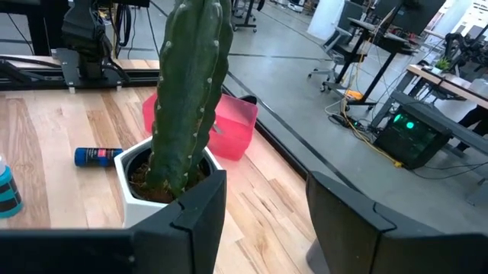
Query: How far is the white-capped blue paint bottle from where the fingertips are? Answer in a sentence.
Result: I'd put it at 41.4 cm.
